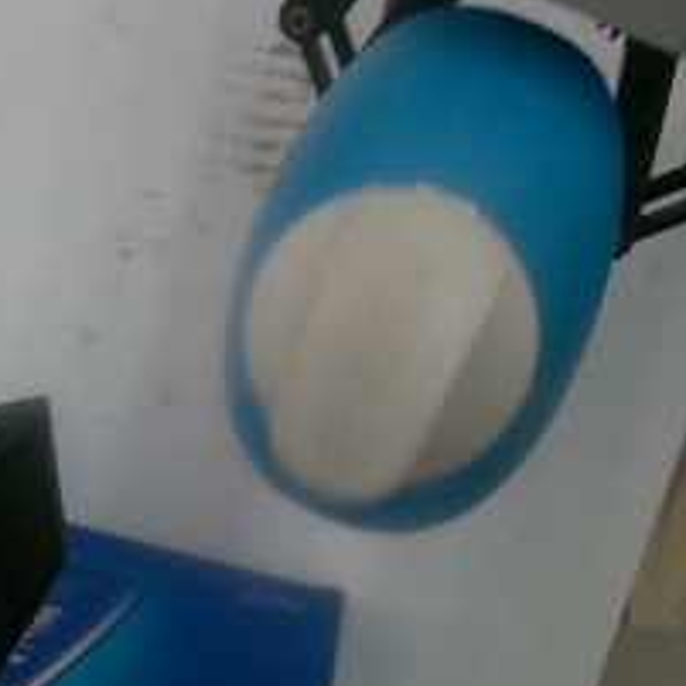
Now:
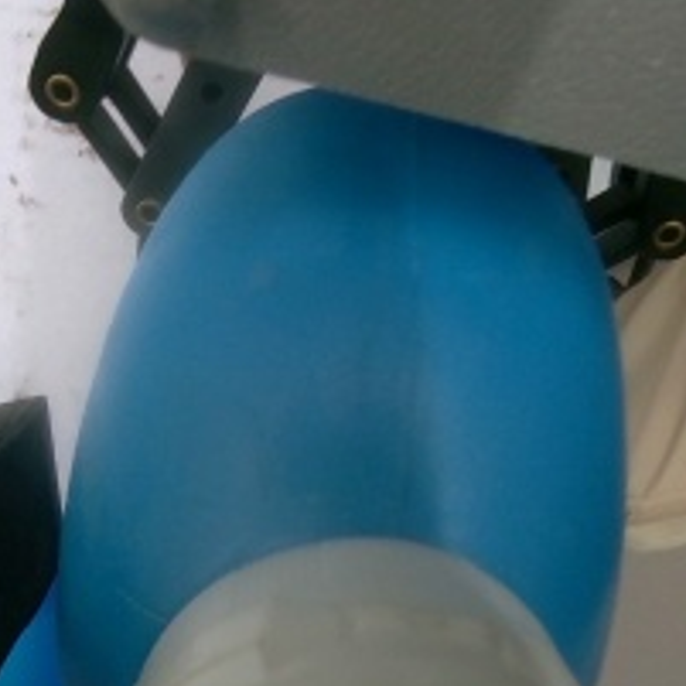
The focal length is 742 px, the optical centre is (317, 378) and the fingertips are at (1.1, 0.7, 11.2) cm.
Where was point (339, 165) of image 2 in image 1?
[543, 125]
